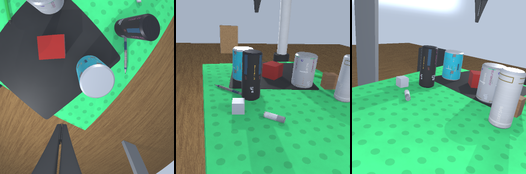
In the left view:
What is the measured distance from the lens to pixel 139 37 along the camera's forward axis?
20.3 centimetres

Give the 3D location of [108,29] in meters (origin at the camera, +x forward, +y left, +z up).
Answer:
(0.298, -0.063, 0.156)

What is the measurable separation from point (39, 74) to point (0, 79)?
0.449 ft

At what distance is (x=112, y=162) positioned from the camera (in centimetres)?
180.6

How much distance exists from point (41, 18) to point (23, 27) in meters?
0.056

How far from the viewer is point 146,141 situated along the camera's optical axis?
168.0 cm

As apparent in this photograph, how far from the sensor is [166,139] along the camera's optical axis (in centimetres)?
182.9

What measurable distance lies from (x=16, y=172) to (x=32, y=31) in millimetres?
2849

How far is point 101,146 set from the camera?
1.532 meters

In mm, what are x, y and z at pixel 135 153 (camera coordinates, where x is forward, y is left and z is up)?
(1433, -730, -937)

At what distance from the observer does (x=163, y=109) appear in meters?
1.427

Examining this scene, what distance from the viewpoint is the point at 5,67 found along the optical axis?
293 millimetres

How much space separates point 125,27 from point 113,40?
80 millimetres

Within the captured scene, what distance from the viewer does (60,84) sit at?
34.4 centimetres

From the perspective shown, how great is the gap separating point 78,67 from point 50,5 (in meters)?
0.158

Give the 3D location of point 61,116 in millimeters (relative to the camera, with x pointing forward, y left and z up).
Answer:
(395, 86, -104)

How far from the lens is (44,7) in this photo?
0.589 feet
